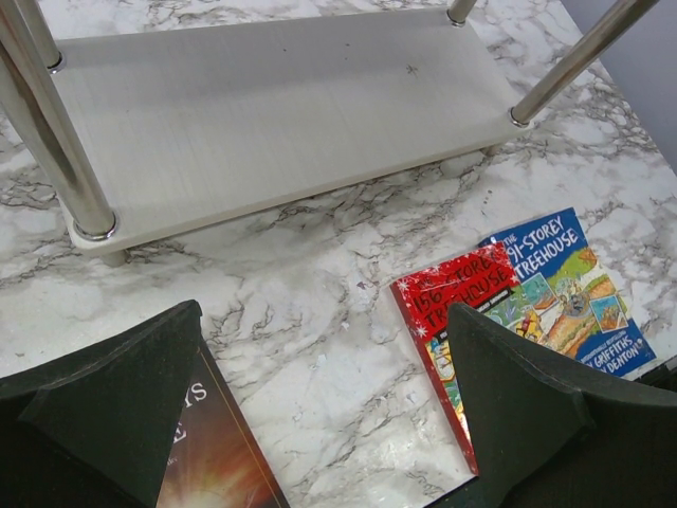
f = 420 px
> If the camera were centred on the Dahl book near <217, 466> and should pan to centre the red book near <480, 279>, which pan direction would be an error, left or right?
Left.
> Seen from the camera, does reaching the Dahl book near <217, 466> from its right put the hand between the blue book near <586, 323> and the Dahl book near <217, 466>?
Yes.
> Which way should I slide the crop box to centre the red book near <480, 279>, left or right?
Right.
